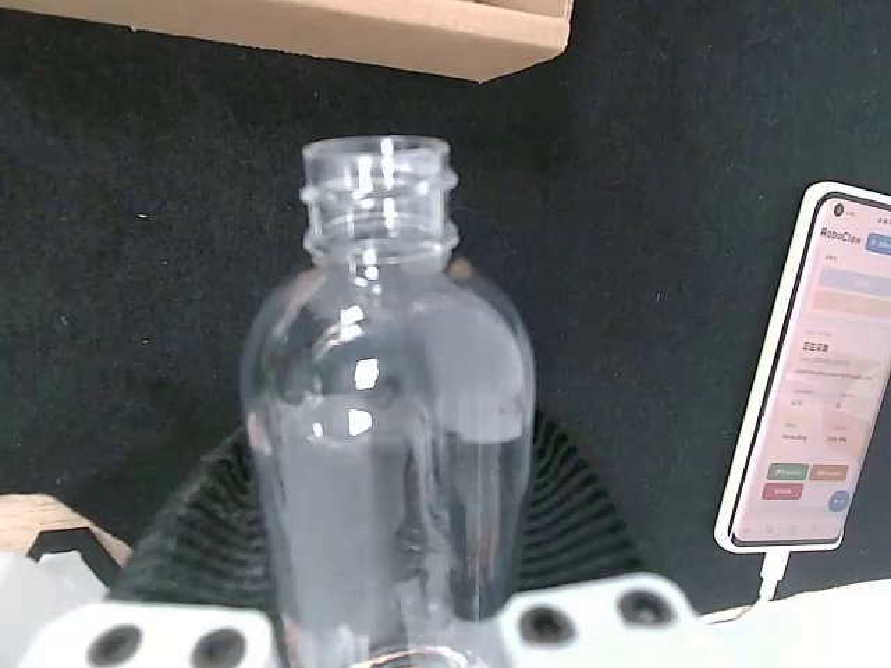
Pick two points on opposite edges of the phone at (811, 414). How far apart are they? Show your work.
True size ~ 15.8 cm
Opposite edges: (775, 549), (871, 193)
Apparent size = sqrt((871 - 775)**2 + (549 - 193)**2) = 369 px
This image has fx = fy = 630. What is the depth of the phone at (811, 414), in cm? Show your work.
Distance from the camera = focal length * true size / apparent size = 630 * 15.8 / 369 = 27.0 cm
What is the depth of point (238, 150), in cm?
18.6
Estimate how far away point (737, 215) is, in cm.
24.0
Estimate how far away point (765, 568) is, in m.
0.29
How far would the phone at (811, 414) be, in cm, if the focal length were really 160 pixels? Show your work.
Distance from the camera = focal length * true size / apparent size = 160 * 15.8 / 369 = 6.9 cm
